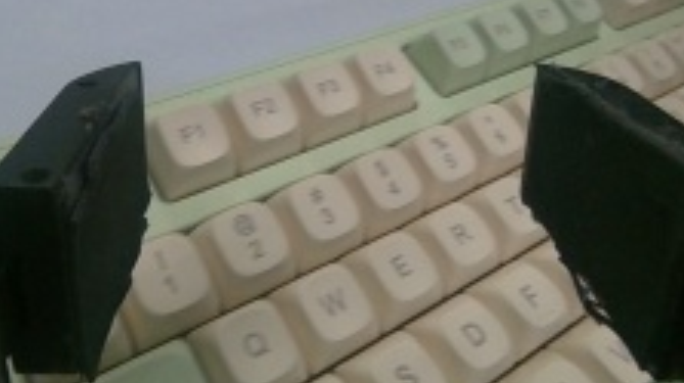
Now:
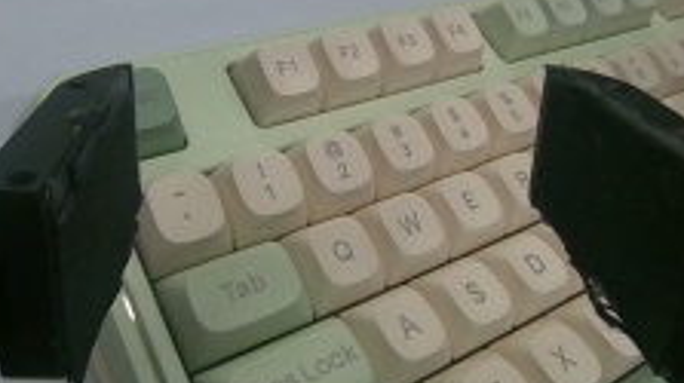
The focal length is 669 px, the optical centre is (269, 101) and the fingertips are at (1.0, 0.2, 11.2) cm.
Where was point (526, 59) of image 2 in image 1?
[464, 91]
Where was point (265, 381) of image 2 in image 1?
out of view
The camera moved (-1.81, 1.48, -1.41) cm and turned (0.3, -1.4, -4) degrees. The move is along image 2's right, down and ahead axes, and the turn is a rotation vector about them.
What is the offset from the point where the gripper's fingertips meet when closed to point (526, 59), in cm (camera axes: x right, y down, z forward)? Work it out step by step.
Match in image 1: (464, 91)
Lens distortion: small
With the camera's turn undone = (464, 91) rotated by (-0.3, 1.4, 4) degrees = (482, 109)
Parallax in y = 109 - 59 = 50 px
Pixels from centre = 109 - 101 = 8 px
Depth = (focal length * move down - pixels from centre * move ahead) / parallax = (669 * 1.48 - 8 * (-1.41)) / 50 = (990.12 - (-11.28)) / 50 = 1001.4 / 50 = 20.0 cm
Right of the camera = (x - centre x) * depth / focal length = (526 - 269) * 20.0 / 669 = 7.7 cm
Down from the camera = (y - centre y) * depth / focal length = (59 - 101) * 20.0 / 669 = -1.3 cm
Offset = (right, down, depth) - fingertips = (7.7, -1.3, 20.0) - (1.0, 0.2, 11.2) = (6.7, -1.5, 8.8) cm
Between the fingers? no
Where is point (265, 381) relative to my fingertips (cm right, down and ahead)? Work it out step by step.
Match in image 1: out of view, so can't triangulate
Depth ~ 11.8 cm
Right of the camera = (x - centre x) * depth / focal length = (265 - 269) * 11.8 / 669 = -0.1 cm
Down from the camera = (y - centre y) * depth / focal length = (381 - 101) * 11.8 / 669 = 4.9 cm
Offset = (right, down, depth) - fingertips = (-0.1, 4.9, 11.8) - (1.0, 0.2, 11.2) = (-1.1, 4.7, 0.6) cm
Between the fingers? no
